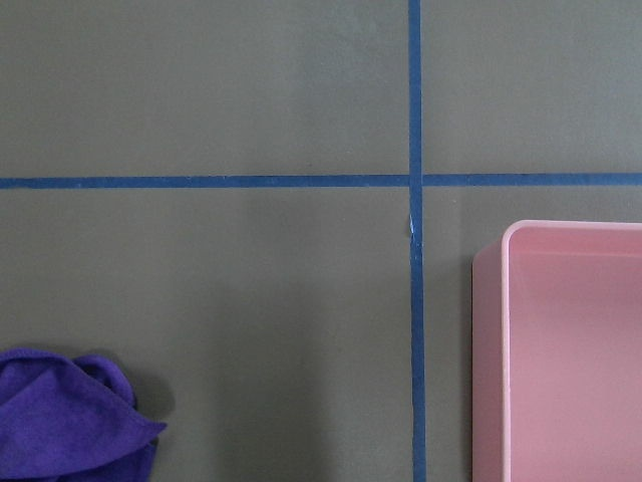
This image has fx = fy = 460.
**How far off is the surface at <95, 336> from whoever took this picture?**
38.7cm

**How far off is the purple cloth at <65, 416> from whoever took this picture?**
36.7cm

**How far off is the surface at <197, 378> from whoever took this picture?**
37.9cm

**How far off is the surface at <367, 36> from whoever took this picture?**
39.2cm

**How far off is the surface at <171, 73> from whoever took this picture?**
40.0cm

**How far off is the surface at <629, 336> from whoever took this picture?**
35.5cm

